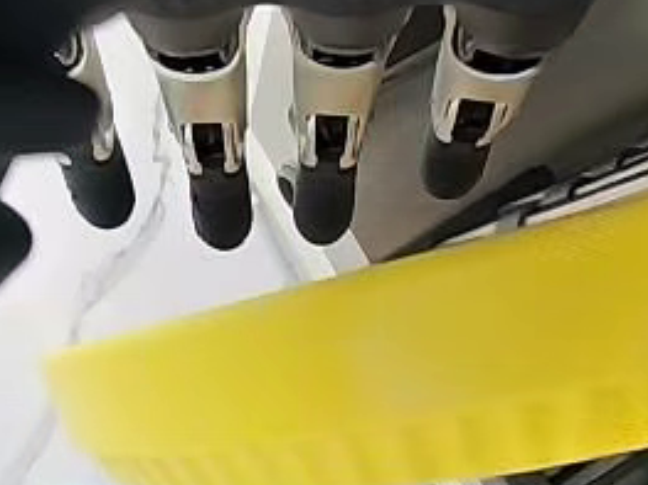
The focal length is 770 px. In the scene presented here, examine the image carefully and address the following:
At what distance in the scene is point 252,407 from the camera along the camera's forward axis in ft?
0.45

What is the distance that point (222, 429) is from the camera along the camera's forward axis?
13.9cm

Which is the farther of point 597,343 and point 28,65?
point 597,343

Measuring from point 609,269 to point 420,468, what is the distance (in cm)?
4.5

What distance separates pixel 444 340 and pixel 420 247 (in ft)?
0.70

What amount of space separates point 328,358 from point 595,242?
0.149 ft

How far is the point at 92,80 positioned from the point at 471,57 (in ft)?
0.20

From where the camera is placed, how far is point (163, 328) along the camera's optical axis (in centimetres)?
14.7

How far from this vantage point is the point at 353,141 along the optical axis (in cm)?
16.5

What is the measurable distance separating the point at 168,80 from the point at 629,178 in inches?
5.30

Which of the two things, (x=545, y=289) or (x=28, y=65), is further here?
(x=545, y=289)

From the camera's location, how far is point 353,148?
16.8cm

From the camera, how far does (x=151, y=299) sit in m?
0.47

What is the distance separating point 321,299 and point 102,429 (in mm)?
61

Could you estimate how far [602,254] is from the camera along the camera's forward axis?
0.12 m

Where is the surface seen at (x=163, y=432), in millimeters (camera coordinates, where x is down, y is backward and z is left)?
(37, -147, 31)

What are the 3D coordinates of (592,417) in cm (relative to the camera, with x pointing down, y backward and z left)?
(2.9, -12.7, -4.3)

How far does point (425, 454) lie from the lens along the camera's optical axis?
0.431 ft

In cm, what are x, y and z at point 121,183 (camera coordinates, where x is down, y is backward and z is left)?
(-1.3, -17.3, 4.5)

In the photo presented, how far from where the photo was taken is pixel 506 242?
128mm
